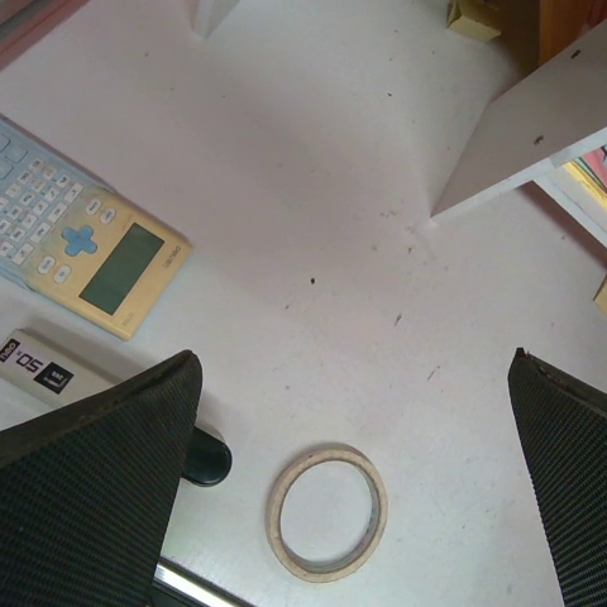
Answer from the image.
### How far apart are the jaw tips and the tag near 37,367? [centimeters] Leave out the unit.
21.6

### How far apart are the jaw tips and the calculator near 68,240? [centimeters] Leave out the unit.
24.6

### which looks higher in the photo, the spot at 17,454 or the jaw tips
the jaw tips

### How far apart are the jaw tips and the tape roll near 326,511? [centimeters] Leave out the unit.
26.0

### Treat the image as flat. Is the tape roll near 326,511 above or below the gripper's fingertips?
below

